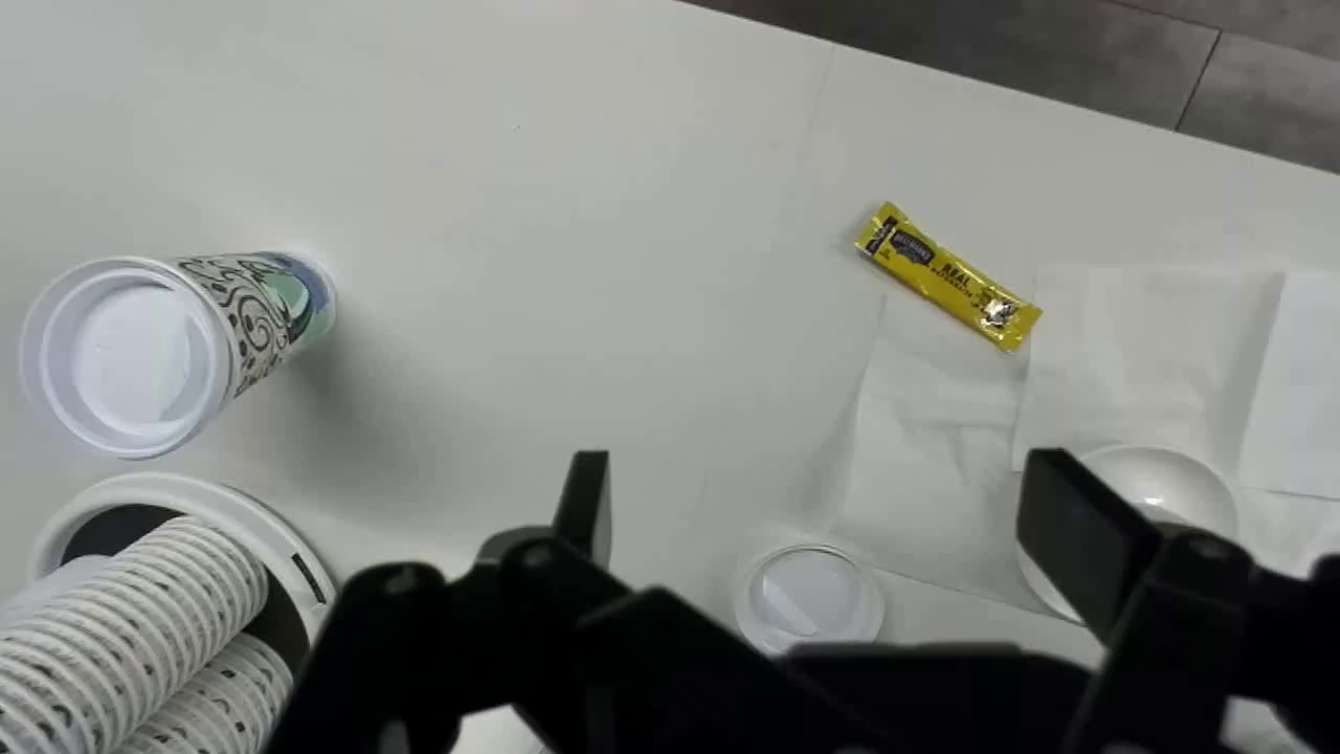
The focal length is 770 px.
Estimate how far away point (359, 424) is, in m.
0.509
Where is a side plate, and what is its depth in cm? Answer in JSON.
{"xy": [1177, 474], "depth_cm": 42.7}
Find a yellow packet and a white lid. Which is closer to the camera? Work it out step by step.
Yellow packet: at (948, 276), depth ≈ 41.4 cm
White lid: at (810, 598), depth ≈ 49.8 cm
Depths: 41.4 < 49.8
Closer to the camera: yellow packet
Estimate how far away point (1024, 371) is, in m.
0.432
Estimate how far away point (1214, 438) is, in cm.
42.6
